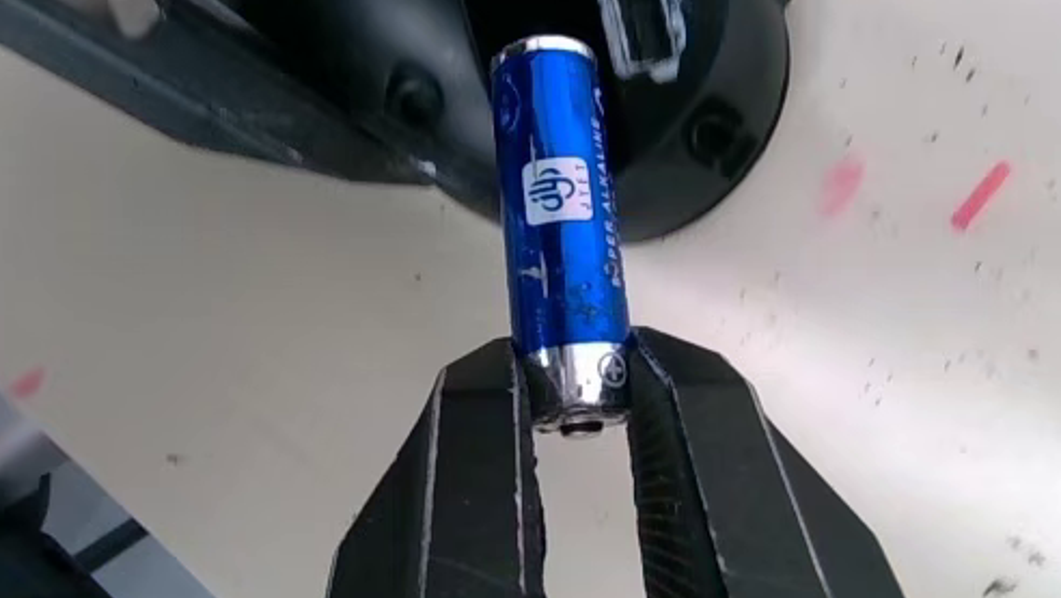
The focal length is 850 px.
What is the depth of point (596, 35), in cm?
10.7
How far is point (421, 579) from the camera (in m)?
0.06
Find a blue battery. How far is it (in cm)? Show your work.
Location: (568, 229)
Endpoints: (543, 34), (580, 425)
Span in the image = sqrt((580 - 543)^2 + (425 - 34)^2) = 393 px
True span ≈ 4.7 cm
Depth = focal length * true span / span in the image = 850 * 4.7 / 393 = 10.2 cm
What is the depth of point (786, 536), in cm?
6.4
